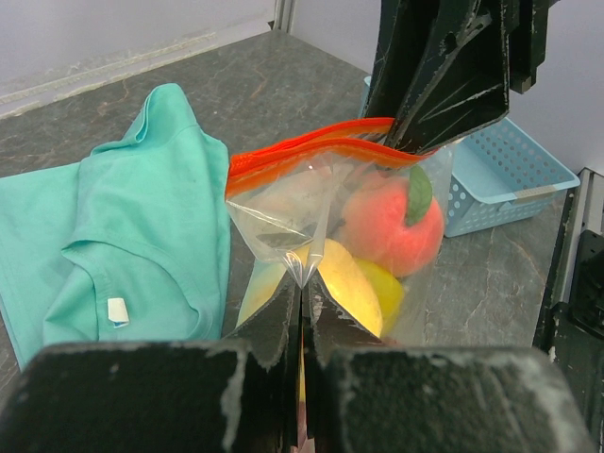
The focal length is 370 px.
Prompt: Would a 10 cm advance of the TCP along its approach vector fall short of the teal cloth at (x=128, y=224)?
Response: yes

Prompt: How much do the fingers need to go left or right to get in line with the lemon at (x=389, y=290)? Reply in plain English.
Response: Something like 5.9 cm right.

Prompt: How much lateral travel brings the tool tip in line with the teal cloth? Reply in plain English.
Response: About 18.4 cm left.

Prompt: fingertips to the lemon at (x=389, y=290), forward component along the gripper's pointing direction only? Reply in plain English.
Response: Approximately 4.8 cm.

